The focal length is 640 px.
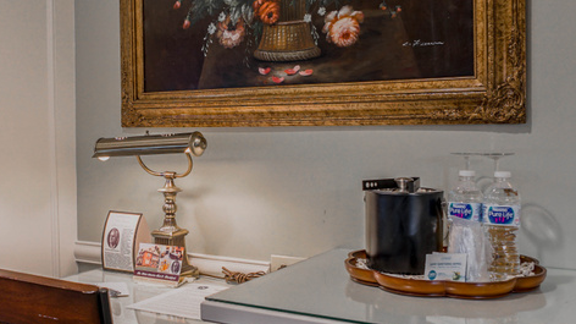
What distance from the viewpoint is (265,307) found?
1.21m

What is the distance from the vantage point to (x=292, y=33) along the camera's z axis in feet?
6.07

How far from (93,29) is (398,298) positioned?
1.49 metres

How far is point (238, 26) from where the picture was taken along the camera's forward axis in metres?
1.93

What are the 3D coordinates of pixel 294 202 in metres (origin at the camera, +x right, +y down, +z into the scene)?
(0.01, 0.12, 1.89)

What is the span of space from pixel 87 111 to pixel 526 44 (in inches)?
57.0

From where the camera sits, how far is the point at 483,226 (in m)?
1.32

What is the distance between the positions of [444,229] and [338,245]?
321mm

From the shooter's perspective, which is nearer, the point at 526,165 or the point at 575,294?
the point at 575,294

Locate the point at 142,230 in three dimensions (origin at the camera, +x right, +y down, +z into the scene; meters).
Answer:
(-0.47, 0.22, 2.01)

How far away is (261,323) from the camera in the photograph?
1.21 meters

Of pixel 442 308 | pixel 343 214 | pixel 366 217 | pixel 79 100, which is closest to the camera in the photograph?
pixel 442 308

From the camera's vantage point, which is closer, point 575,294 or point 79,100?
point 575,294

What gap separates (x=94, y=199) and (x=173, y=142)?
1.77 ft

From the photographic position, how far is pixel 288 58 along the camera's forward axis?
6.09ft

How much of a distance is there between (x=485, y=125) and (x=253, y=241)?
2.47 feet

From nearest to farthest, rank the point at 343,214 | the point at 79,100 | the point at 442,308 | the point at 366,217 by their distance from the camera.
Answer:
the point at 442,308 < the point at 366,217 < the point at 343,214 < the point at 79,100

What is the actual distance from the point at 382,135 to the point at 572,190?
47 centimetres

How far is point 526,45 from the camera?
1589 millimetres

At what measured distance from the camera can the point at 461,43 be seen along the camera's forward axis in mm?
1630

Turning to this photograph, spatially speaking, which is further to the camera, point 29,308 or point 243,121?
point 243,121

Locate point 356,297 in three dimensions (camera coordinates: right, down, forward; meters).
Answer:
(0.13, 0.27, 1.29)

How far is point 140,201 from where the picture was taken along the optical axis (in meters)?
2.16
